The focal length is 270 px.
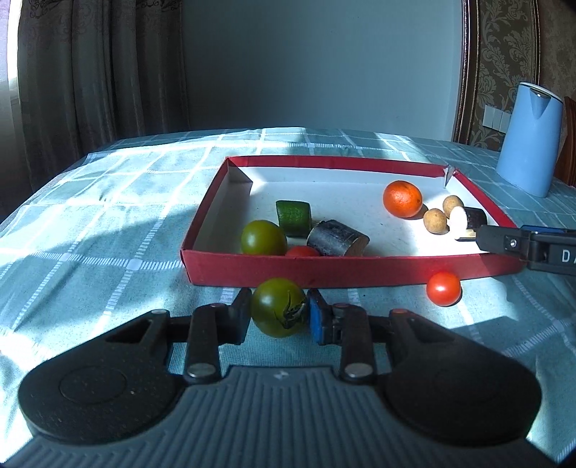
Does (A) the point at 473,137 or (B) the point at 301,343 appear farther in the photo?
(A) the point at 473,137

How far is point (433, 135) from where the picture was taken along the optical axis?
976mm

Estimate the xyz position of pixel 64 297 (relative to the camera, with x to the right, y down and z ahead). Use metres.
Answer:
(-0.181, 0.058, 0.165)

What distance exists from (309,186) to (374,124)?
894mm

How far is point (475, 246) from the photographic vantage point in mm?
231

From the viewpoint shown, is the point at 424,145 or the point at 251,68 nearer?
the point at 424,145

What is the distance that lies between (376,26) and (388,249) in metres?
1.049

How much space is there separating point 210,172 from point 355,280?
26.4 cm

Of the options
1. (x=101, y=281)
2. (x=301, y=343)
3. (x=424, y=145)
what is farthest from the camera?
(x=424, y=145)

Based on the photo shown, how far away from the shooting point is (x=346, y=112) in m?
1.047

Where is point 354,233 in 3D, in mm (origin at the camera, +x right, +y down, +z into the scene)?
(52, 3, 189)

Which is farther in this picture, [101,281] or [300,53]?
[300,53]

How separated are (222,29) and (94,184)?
1014mm

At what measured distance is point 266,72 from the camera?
102.6 cm

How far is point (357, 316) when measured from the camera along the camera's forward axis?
92mm

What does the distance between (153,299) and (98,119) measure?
804 millimetres

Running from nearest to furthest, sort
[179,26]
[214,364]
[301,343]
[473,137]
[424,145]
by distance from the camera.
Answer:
[214,364], [301,343], [424,145], [473,137], [179,26]

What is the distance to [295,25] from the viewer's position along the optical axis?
0.885 meters

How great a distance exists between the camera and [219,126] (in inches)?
47.53

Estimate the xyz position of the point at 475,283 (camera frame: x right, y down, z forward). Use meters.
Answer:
(0.171, 0.049, 0.187)

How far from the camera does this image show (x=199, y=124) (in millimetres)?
1220

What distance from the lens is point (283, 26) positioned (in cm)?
89.6

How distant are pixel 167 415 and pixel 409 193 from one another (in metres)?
0.276
